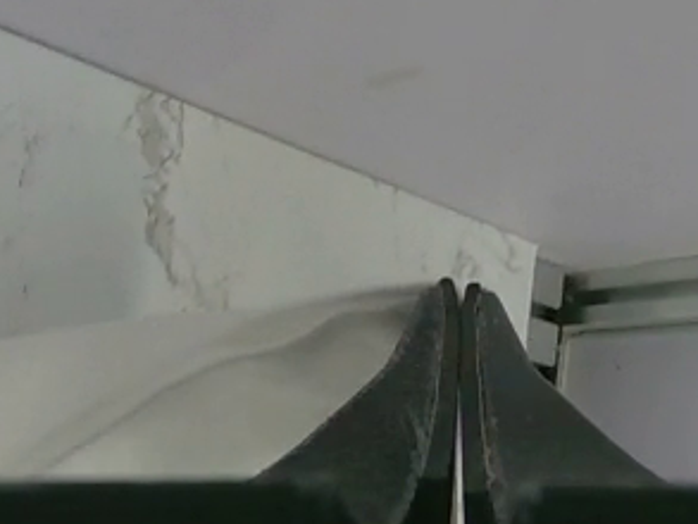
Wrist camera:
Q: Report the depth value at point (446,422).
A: The camera is 9.3 cm from point (446,422).
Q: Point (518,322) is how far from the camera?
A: It's about 43.4 cm away.
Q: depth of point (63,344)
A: 31.4 cm from the camera.
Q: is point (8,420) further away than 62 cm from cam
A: nope
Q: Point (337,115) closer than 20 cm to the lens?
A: nope
